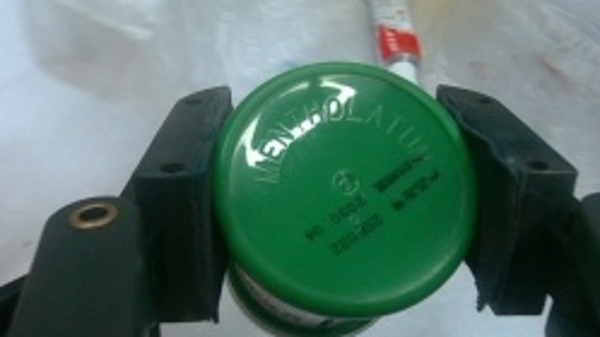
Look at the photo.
Q: The green-lidded jar seen at (345, 179): how wide?
[A] 6.1 centimetres
[B] 1.0 centimetres
[C] 3.4 centimetres
[D] 1.9 centimetres
A: [C] 3.4 centimetres
Q: What's the distance from my viewpoint to the green-lidded jar seen at (345, 179)?
[A] 6.8 centimetres
[B] 4.3 centimetres
[C] 10.8 centimetres
A: [A] 6.8 centimetres
